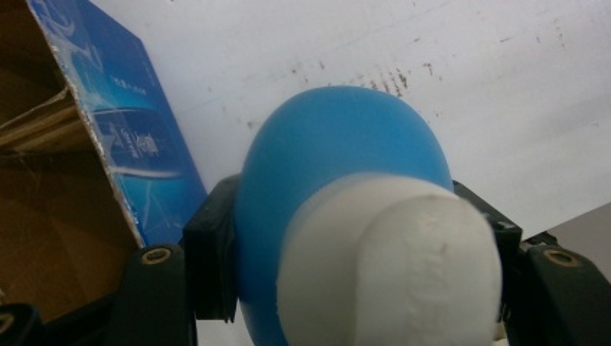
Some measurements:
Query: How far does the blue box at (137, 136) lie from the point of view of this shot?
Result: 0.232 metres.
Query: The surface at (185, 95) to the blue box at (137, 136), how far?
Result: Close to 0.124 metres.
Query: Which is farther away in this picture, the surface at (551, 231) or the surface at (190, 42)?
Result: The farther one is the surface at (551, 231).
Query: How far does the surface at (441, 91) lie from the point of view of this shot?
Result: The surface at (441, 91) sits about 0.362 metres away.
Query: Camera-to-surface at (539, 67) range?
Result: The surface at (539, 67) sits about 0.368 metres away.
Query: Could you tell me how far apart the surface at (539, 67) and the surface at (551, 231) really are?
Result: Straight line: 0.206 metres.
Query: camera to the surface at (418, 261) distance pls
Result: 0.054 metres.
